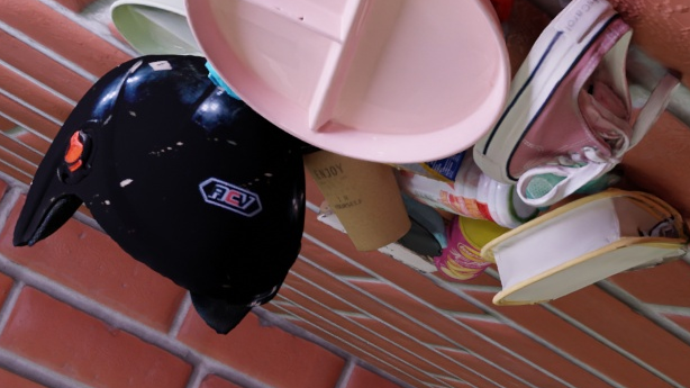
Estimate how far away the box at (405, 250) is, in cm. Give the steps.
Edges: (320, 207), (438, 266)
True size across the view ~ 16.6 cm
Size in pixels = sqrt((438 - 320)**2 + (266 - 207)**2) = 132 px
Focal length ~ 1030 px
Depth = focal length * true size / size in pixels = 1030 * 16.6 / 132 = 129.5 cm
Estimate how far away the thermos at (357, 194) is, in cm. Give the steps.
Edges: (320, 150), (377, 250)
True size across the view ~ 11.2 cm
Size in pixels = sqrt((377 - 320)**2 + (250 - 150)**2) = 115 px
Depth = focal length * true size / size in pixels = 1030 * 11.2 / 115 = 100.3 cm
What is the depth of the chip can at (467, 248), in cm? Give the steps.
Edges: (481, 219), (457, 280)
True size across the view ~ 7.4 cm
Size in pixels = sqrt((481 - 457)**2 + (280 - 219)**2) = 66 px
Depth = focal length * true size / size in pixels = 1030 * 7.4 / 66 = 115.5 cm
